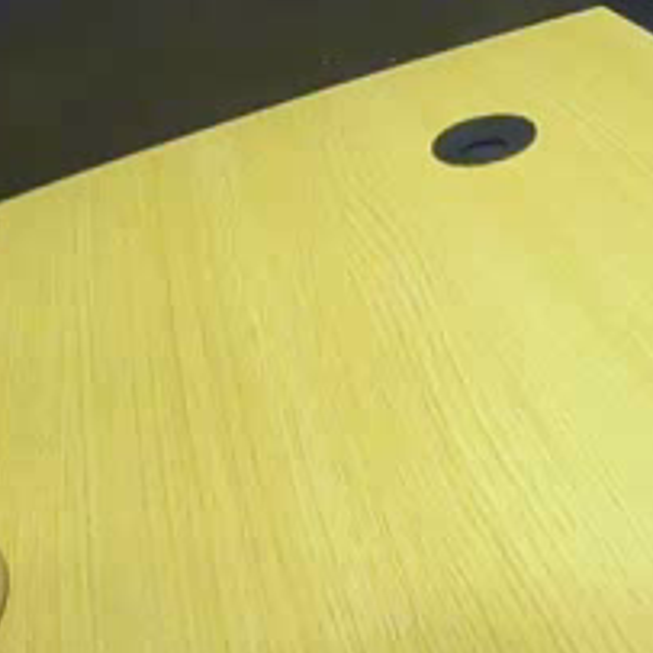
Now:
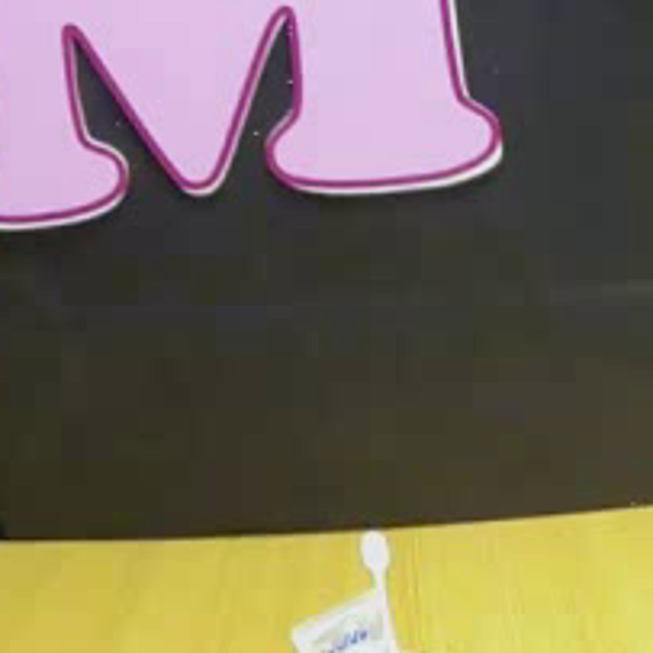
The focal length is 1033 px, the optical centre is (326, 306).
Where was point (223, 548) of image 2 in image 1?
out of view
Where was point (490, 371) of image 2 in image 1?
out of view
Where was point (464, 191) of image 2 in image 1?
out of view
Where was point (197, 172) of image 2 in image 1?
out of view
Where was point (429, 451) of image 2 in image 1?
out of view
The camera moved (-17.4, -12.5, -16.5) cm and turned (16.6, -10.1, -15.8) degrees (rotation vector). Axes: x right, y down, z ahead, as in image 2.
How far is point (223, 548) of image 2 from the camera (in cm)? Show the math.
In image 1: out of view, so can't triangulate
Depth by eye ≈ 80.0 cm
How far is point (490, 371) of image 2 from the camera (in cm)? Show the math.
In image 1: out of view, so can't triangulate
Depth by eye ≈ 72.2 cm
